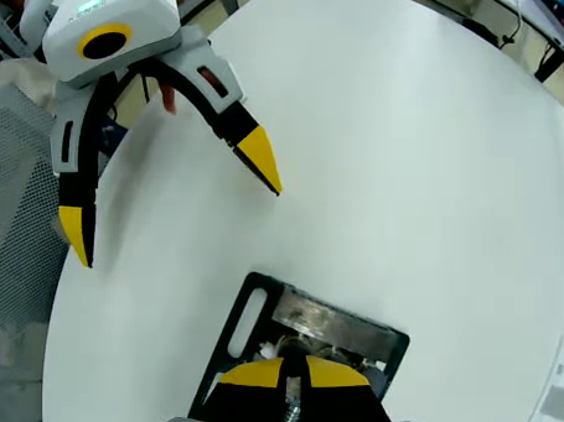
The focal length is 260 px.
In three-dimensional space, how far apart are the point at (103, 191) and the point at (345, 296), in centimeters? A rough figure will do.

~24 cm.

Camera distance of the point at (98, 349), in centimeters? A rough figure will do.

~17 cm.

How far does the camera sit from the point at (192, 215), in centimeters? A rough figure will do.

~21 cm.

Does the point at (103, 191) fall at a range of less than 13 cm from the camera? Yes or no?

No.

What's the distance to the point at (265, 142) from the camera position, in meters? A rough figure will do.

~0.17 m.

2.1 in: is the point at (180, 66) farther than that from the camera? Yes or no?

Yes.

